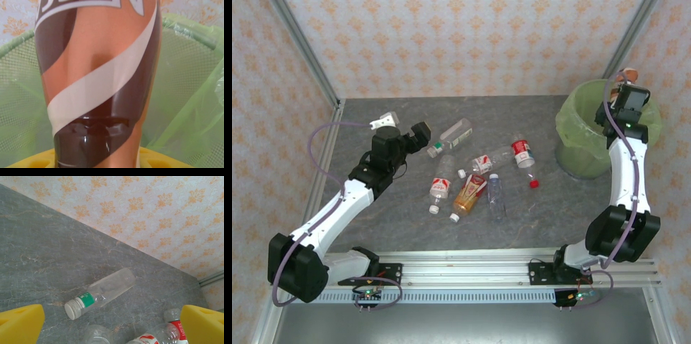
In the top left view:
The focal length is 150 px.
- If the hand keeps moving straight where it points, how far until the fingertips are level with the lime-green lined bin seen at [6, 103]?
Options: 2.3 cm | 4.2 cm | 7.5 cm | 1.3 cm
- 7.5 cm
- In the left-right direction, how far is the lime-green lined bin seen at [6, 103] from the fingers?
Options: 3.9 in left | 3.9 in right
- 3.9 in left
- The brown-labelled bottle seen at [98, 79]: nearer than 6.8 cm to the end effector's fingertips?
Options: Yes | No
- Yes
